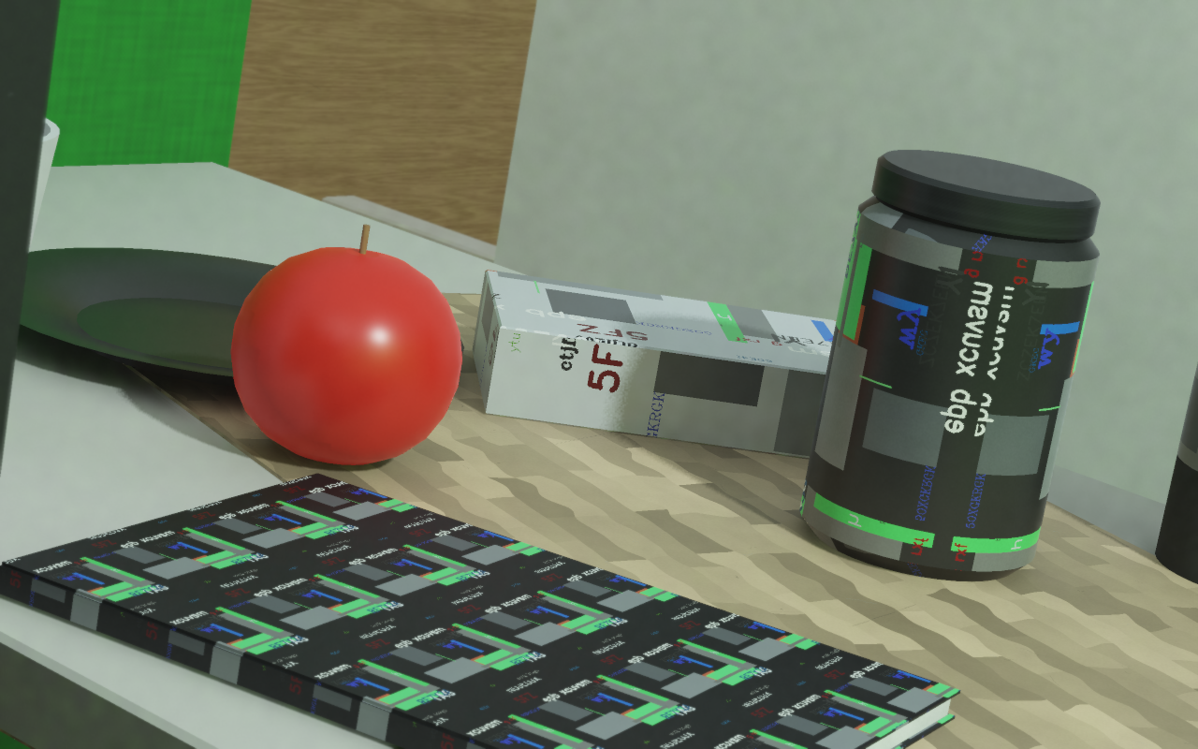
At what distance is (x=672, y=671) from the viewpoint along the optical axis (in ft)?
2.883

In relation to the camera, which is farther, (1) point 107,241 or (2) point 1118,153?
(2) point 1118,153

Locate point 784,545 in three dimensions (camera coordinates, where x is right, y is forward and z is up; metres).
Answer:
(0.066, 1.058, -0.061)

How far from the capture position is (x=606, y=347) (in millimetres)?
1158

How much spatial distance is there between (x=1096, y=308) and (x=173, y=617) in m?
0.777

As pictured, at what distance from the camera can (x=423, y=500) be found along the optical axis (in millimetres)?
1036

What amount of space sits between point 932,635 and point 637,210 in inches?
29.75

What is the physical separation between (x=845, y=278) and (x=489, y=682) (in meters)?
0.275

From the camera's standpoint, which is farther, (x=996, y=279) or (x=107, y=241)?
(x=107, y=241)

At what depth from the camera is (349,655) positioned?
845 mm

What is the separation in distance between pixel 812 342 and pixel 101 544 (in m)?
0.401

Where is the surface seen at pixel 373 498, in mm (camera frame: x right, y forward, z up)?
(-75, 996, -42)

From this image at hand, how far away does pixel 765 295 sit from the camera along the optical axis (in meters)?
1.659

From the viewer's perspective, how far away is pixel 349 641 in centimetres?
85.6

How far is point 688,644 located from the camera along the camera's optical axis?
0.905 metres

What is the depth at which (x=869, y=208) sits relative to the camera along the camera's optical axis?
1047mm

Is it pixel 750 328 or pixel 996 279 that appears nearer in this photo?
pixel 996 279

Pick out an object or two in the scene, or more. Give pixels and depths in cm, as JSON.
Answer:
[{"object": "box", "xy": [650, 364], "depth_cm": 116.1}]
